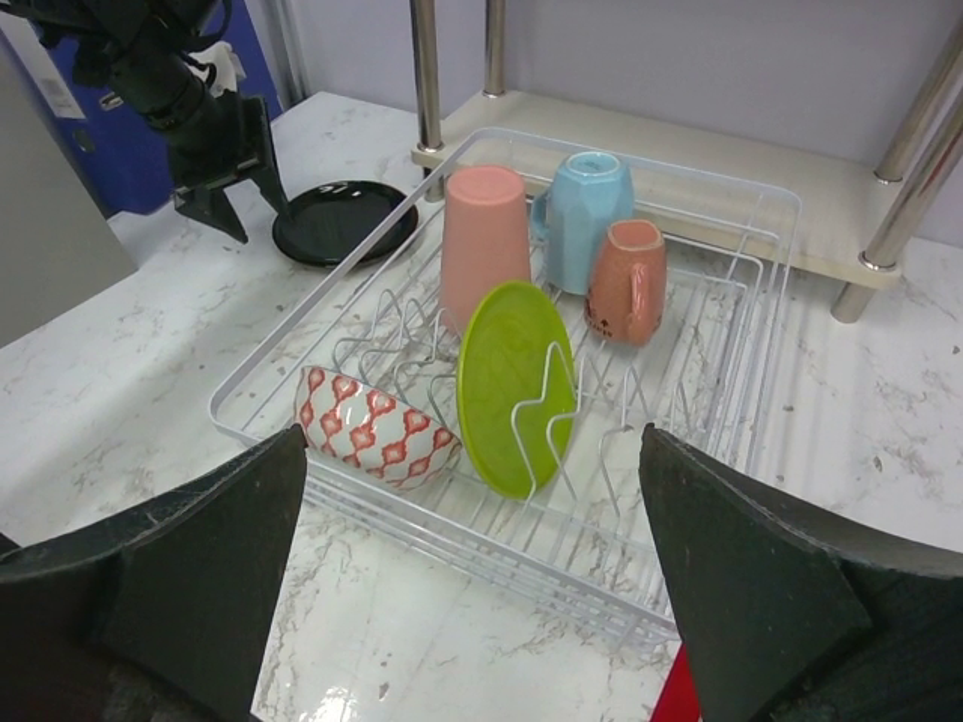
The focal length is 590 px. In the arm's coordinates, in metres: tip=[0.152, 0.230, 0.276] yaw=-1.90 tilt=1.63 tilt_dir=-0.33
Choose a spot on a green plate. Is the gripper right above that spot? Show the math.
Green plate: at (513, 330)
Where the gripper would land: (491, 711)
Error right in the picture ~ 0.022 m
Error up in the picture ~ 0.208 m
Picture right, in the arm's axes = (cos(yaw), sin(yaw)) = (cos(-1.90), sin(-1.90)) = (-0.323, -0.946)
Picture up, in the arm's axes = (-sin(yaw), cos(yaw)) = (0.946, -0.323)
Move = error right * picture right + error up * picture up = 0.022 * (-0.323, -0.946) + 0.208 * (0.946, -0.323) = (0.190, -0.088) m
Target = tip + move = (0.152, 0.230) + (0.190, -0.088) = (0.342, 0.142) m
Length of the move = sqrt(0.190**2 + (-0.088)**2) = 0.209 m
Lined up (within 0.02 m)? 0.209 >= 0.02, so no
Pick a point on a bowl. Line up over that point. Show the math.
Bowl: at (358, 424)
Where the gripper would land: (491, 711)
Error right in the picture ~ -0.071 m
Error up in the picture ~ 0.117 m
Picture right, in the arm's axes = (cos(yaw), sin(yaw)) = (cos(-1.90), sin(-1.90)) = (-0.323, -0.946)
Picture up, in the arm's axes = (-sin(yaw), cos(yaw)) = (0.946, -0.323)
Move = error right * picture right + error up * picture up = -0.071 * (-0.323, -0.946) + 0.117 * (0.946, -0.323) = (0.134, 0.029) m
Target = tip + move = (0.152, 0.230) + (0.134, 0.029) = (0.286, 0.259) m
Length of the move = sqrt(0.134**2 + 0.029**2) = 0.137 m
Already lined up (within 0.02 m)? 0.137 >= 0.02, so no
